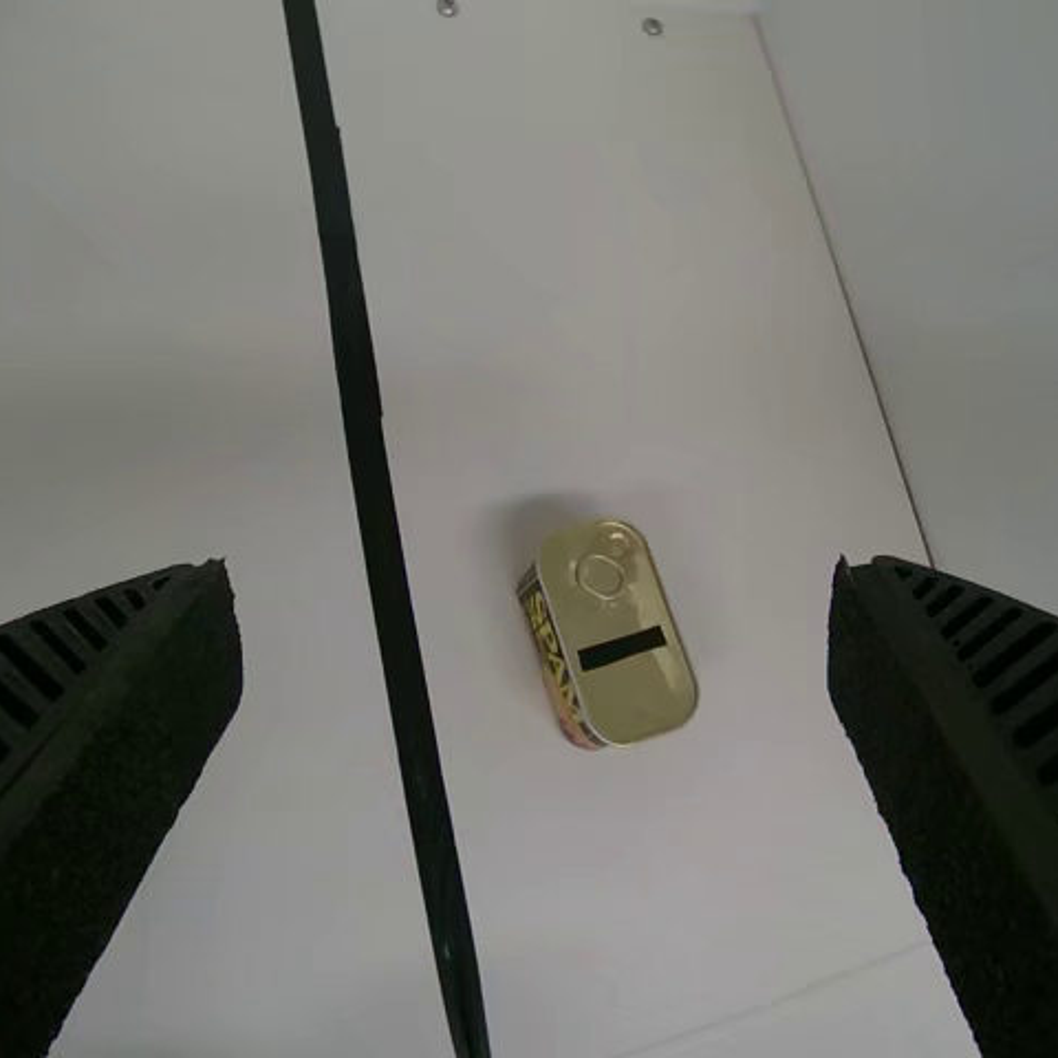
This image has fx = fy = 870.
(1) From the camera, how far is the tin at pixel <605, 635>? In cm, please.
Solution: About 38.7 cm from the camera.
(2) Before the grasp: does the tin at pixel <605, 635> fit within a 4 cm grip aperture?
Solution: no
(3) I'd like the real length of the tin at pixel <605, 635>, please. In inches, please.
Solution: I make the tin at pixel <605, 635> about 4.0 in.
